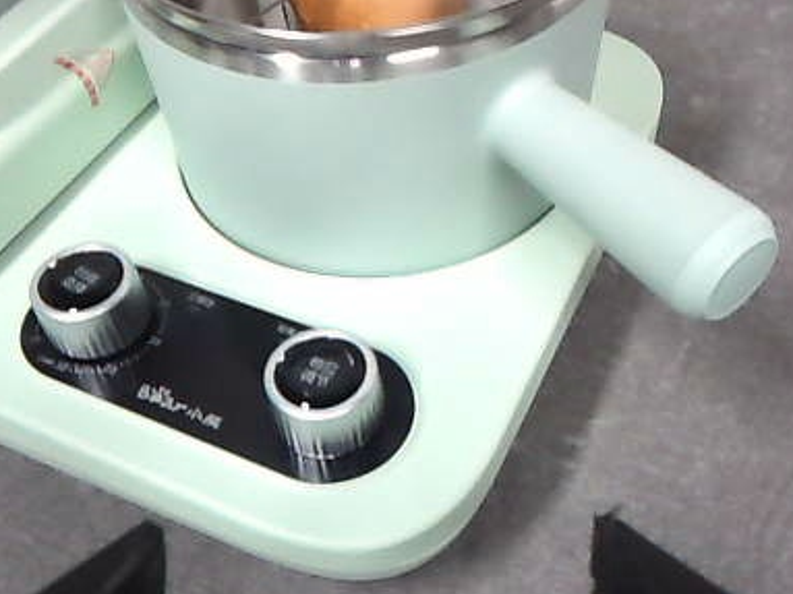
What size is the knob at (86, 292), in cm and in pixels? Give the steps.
Real size: about 3.7 cm
Opposite edges: (66, 251), (116, 352)
Apparent size = sqrt((116 - 66)^2 + (352 - 251)^2) = 113 px
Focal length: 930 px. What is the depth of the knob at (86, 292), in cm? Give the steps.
Depth = focal length * real size / apparent size = 930 * 3.7 / 113 = 30.5 cm
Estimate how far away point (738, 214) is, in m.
0.226
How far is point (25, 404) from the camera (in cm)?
28.9
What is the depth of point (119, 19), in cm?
36.0
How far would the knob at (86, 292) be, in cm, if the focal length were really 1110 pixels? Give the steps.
Depth = focal length * real size / apparent size = 1110 * 3.7 / 113 = 36.3 cm
